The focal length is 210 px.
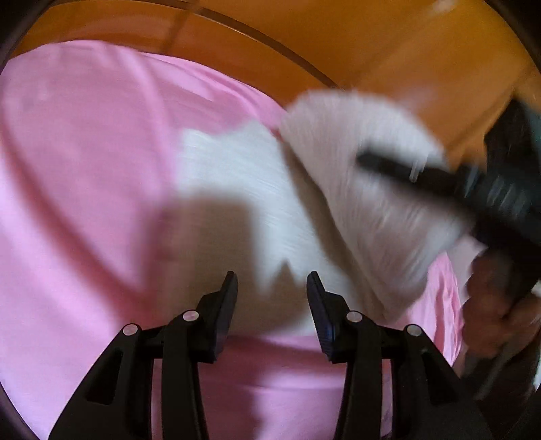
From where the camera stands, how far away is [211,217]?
153mm

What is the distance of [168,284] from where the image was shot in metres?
0.111

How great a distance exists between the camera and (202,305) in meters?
0.086

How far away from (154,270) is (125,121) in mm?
155

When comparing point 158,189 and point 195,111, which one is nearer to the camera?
point 158,189

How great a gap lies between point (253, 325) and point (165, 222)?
9.2cm

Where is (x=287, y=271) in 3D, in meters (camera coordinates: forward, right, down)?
(0.159, 0.015, 0.035)

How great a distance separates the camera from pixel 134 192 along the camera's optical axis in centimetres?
13.1

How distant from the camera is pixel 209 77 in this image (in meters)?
0.288

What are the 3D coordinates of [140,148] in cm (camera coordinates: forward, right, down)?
(15.0, -11.5, -6.9)

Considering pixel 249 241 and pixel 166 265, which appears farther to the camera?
pixel 249 241

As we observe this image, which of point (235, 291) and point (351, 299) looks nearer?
point (235, 291)

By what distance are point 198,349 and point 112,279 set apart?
0.070 metres

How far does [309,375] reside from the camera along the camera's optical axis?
0.381 ft

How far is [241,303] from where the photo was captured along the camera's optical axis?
0.128m

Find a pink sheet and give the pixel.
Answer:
[84,169]

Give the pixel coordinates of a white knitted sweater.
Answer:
(243, 176)

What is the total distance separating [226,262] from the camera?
13.9cm

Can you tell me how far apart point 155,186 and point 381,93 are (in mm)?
502
